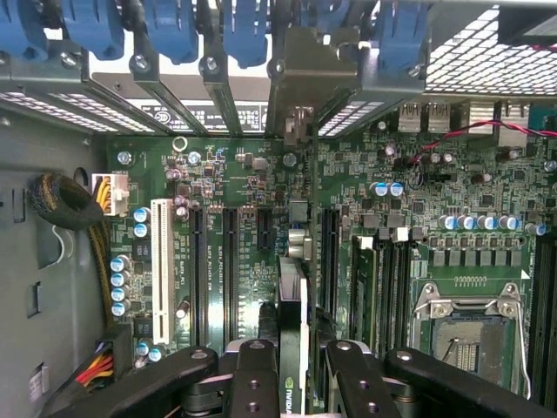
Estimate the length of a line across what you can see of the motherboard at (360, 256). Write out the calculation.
True size ≈ 27.3 cm
Edges: (111, 243), (533, 265)
Apparent size = sqrt((533 - 111)^2 + (265 - 243)^2) = 423 px
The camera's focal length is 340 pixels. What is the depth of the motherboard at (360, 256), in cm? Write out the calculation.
Depth = focal length * true size / apparent size = 340 * 27.3 / 423 = 21.9 cm
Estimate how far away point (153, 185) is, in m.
0.208
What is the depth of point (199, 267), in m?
0.213
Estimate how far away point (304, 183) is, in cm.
21.4
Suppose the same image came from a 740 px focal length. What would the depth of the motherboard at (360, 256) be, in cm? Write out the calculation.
Depth = focal length * true size / apparent size = 740 * 27.3 / 423 = 47.8 cm
